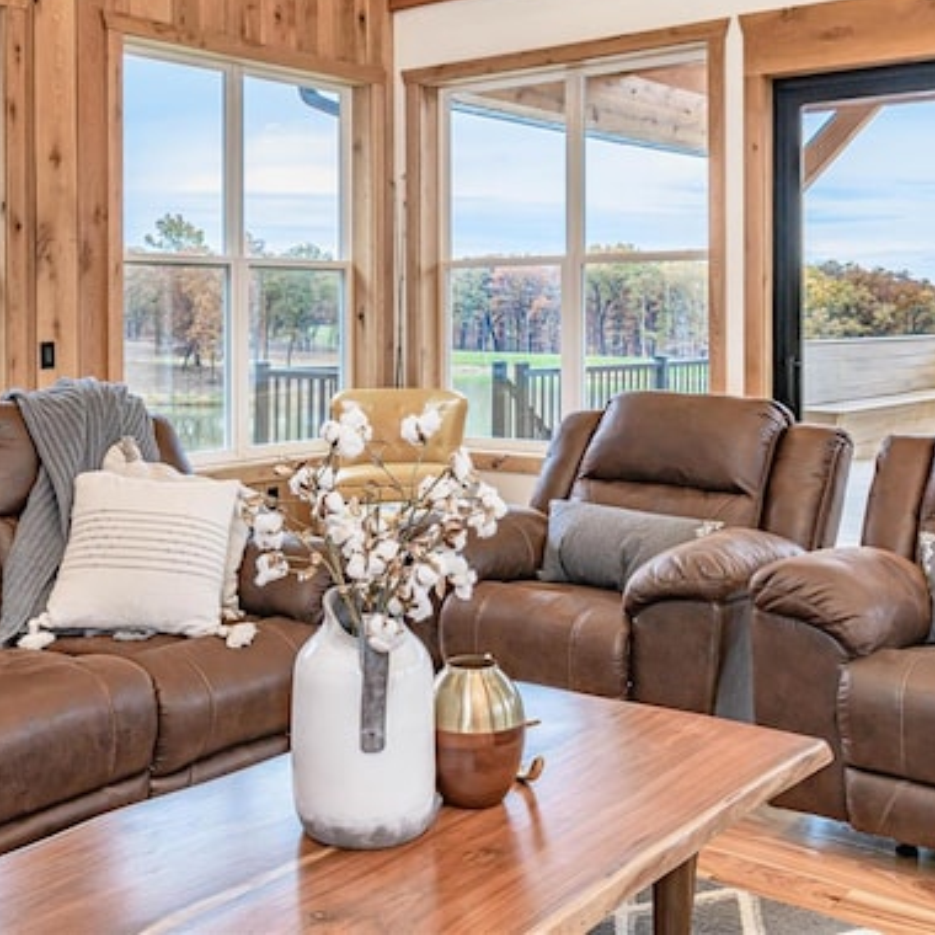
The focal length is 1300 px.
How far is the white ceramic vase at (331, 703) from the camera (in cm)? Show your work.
Edge pixels: (332, 590), (344, 848)
True span ≈ 38.5 cm
Apparent span = √((344 - 332)² + (848 - 590)²) = 258 px
Distance = focal length × true span / apparent span = 1300 × 38.5 / 258 = 194.0 cm
